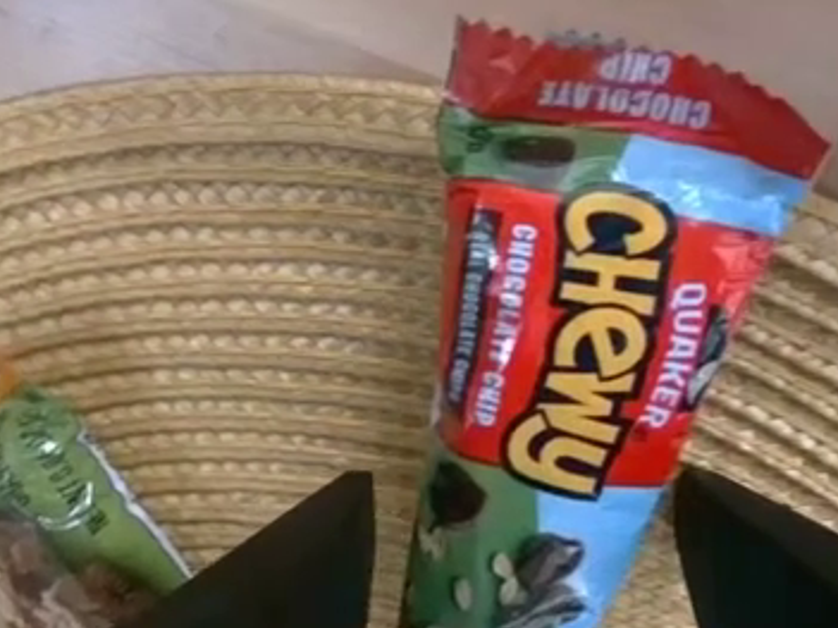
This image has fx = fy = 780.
From the camera's viewpoint, is the green-and-orange bar near (3,497) to the left of the gripper? Yes or no?
Answer: yes
In which vertical direction within the image would the gripper move toward the red-and-blue chocolate chip bar near (576,390)?
Answer: up
Looking at the picture, is the red-and-blue chocolate chip bar near (576,390) down or up from the green-and-orange bar near (3,497)? Just say which.
Answer: up
Pretend the robot grabs the green-and-orange bar near (3,497) and brings it to the red-and-blue chocolate chip bar near (576,390). Does the gripper carry it left or right in the frame?
Answer: right
